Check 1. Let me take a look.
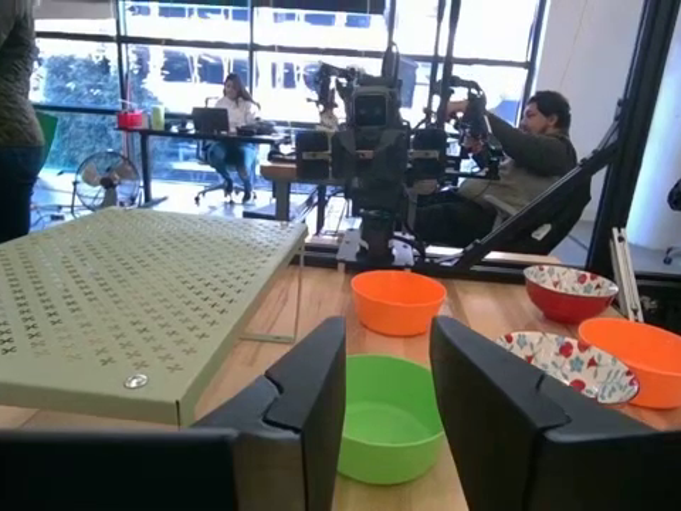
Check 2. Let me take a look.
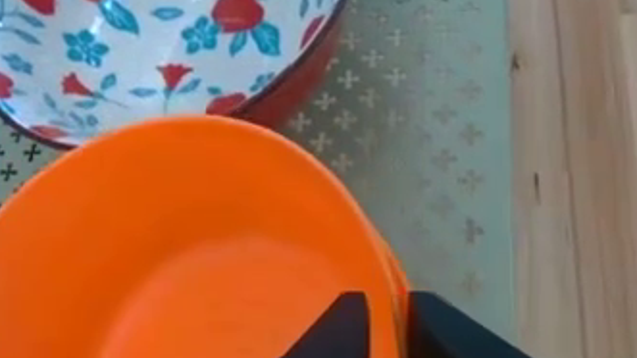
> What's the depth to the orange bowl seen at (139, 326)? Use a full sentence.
The orange bowl seen at (139, 326) appears at a camera distance of 152 mm.
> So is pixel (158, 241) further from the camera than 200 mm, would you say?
No
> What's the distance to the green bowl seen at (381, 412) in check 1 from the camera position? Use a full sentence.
Seen from the camera, the green bowl seen at (381, 412) in check 1 lies at a depth of 398 mm.
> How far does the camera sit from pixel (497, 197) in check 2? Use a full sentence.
From the lens, pixel (497, 197) in check 2 is about 185 mm away.
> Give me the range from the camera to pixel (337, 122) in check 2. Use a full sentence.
Along the camera's viewing axis, pixel (337, 122) in check 2 is 210 mm out.
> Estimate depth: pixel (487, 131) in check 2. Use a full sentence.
Pixel (487, 131) in check 2 lies at roughly 195 mm from the camera.
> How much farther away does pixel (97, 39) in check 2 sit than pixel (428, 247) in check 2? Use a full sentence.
Subtracting the depth of pixel (428, 247) in check 2 from that of pixel (97, 39) in check 2 gives 40 mm.
